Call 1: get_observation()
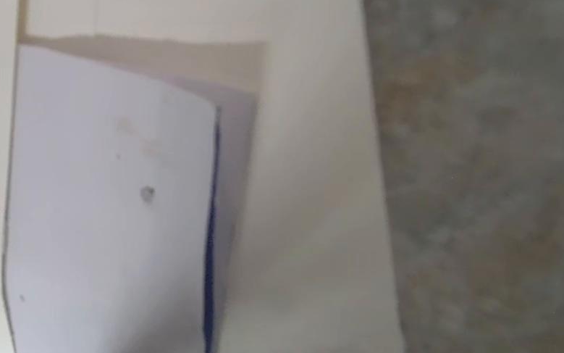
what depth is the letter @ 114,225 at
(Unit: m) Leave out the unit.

0.082

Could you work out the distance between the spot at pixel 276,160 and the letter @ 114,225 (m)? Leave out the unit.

0.031

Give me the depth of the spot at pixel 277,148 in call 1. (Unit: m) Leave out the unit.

0.073

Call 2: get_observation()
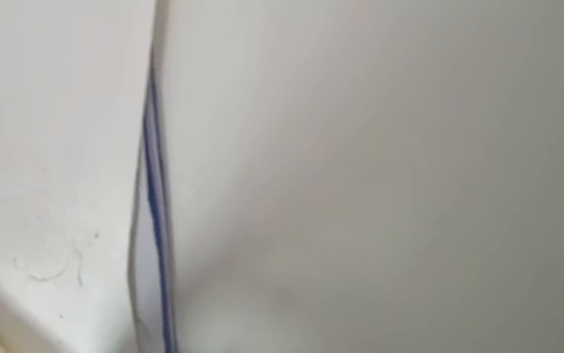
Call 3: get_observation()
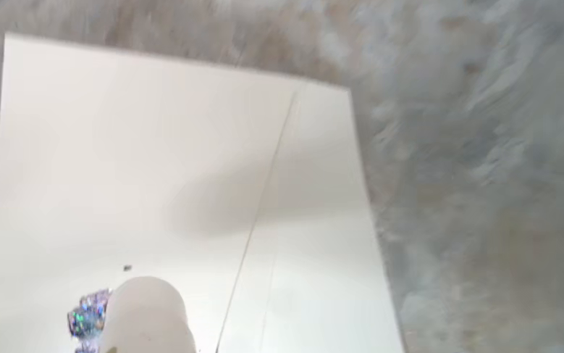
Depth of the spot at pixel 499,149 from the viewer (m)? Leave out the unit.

0.203

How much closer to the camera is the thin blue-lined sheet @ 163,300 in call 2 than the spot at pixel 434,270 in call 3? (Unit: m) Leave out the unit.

0.114

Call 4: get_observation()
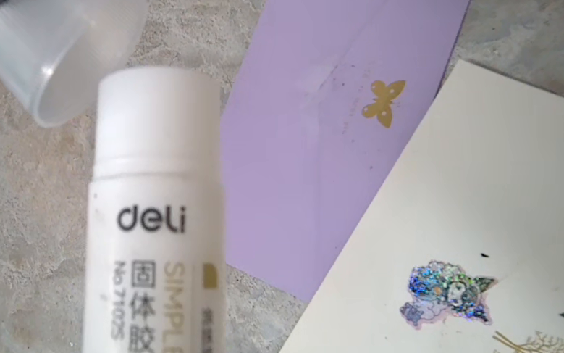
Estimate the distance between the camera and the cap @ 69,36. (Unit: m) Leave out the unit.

0.072

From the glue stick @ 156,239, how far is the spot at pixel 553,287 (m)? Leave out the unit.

0.226

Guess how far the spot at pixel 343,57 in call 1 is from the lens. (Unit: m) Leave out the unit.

0.068

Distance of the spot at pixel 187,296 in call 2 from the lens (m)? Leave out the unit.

0.086

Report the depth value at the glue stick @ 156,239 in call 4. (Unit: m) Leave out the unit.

0.074

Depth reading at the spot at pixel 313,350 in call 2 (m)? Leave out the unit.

0.085

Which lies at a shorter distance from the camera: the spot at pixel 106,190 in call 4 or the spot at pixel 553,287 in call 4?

spot at pixel 106,190 in call 4

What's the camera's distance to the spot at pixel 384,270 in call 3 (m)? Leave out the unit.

0.202

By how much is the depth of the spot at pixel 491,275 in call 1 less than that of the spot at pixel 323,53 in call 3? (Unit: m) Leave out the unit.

0.135

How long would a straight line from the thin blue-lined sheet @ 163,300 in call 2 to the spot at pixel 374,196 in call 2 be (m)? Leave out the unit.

0.040

